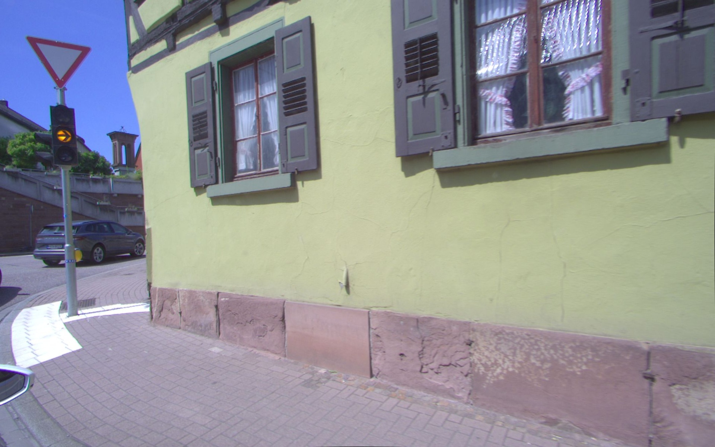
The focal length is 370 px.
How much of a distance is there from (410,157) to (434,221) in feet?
1.74

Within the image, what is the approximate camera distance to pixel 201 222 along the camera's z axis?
4556mm

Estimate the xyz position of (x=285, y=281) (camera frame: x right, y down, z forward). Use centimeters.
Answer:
(-76, 51, 381)

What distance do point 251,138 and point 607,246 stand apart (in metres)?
3.60

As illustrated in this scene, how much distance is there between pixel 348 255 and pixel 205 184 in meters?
2.18

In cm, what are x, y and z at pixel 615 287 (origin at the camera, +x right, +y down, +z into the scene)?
(158, 34, 225)

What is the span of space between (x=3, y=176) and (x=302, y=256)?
28.9 metres

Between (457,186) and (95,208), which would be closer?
(457,186)

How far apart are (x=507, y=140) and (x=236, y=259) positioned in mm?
3086

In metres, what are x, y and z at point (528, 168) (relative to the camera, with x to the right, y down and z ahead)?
(1.17, -0.41, 2.51)

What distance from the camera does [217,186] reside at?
427 centimetres

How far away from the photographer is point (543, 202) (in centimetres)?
247

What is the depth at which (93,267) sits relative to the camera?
41.7 ft

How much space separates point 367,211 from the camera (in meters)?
3.24

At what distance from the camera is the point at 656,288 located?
7.03ft

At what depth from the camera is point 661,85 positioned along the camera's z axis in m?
2.04

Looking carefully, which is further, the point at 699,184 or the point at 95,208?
the point at 95,208

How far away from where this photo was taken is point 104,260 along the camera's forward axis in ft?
48.4

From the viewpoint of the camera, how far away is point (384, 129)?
3093 millimetres

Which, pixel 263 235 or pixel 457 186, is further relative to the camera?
pixel 263 235

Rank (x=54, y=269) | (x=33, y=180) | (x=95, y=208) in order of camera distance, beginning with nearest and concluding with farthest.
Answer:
1. (x=54, y=269)
2. (x=33, y=180)
3. (x=95, y=208)

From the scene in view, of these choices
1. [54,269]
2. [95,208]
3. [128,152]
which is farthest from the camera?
[128,152]

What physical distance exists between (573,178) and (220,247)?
144 inches
